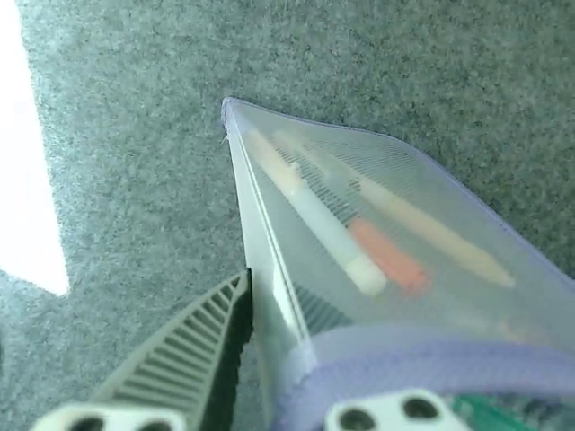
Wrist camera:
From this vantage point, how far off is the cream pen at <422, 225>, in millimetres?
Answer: Approximately 215 millimetres
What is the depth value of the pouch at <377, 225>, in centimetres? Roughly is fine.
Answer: Approximately 19 centimetres
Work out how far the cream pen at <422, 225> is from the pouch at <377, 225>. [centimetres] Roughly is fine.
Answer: Approximately 4 centimetres
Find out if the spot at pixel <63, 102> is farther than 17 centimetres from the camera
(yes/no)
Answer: Yes
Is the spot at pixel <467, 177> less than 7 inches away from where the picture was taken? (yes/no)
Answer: No
